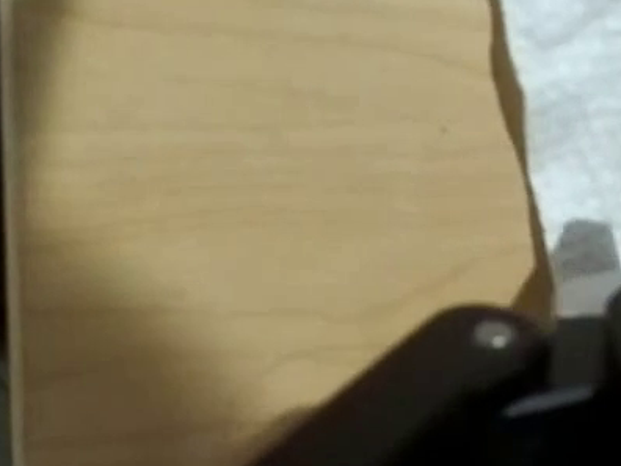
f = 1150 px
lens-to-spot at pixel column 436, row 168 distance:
0.18 m
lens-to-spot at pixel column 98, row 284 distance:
0.19 m
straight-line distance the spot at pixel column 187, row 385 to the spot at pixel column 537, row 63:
0.08 m
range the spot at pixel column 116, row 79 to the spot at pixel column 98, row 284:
0.03 m
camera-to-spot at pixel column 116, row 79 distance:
0.19 m
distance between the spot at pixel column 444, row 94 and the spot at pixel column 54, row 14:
0.06 m
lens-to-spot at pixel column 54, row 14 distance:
0.19 m
